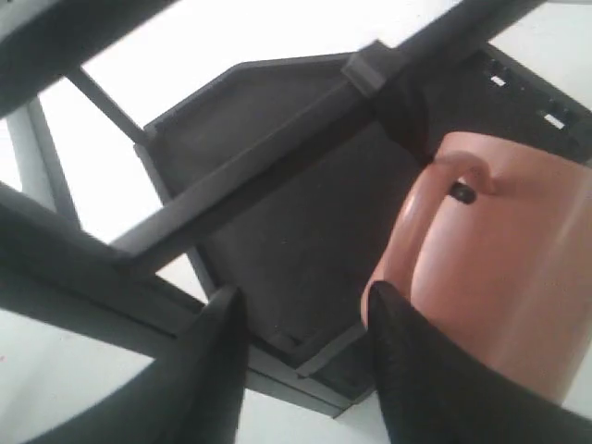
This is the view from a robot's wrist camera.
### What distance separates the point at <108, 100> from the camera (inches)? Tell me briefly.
Maybe 12.7 inches.

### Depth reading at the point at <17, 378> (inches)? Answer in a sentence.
I'd estimate 19.1 inches.

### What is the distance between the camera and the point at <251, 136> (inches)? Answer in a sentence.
It's 12.6 inches away.

